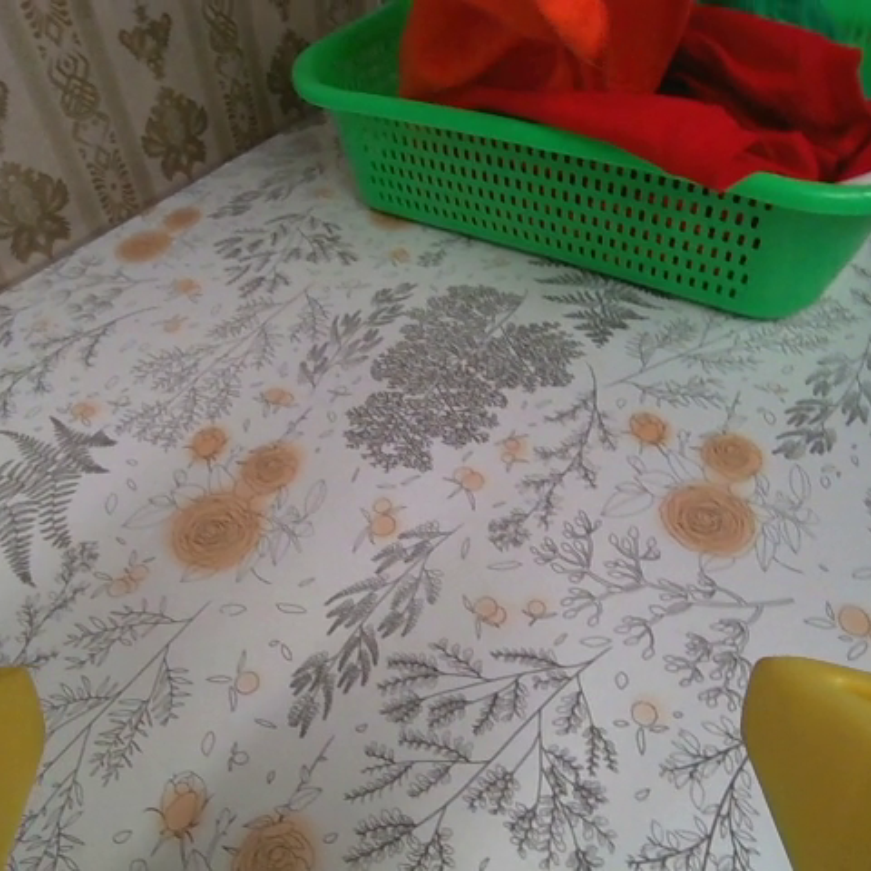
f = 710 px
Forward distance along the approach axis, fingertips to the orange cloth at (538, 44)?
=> 0.336 m
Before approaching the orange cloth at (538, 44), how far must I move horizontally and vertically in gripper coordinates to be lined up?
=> right: 0.079 m and up: 0.095 m
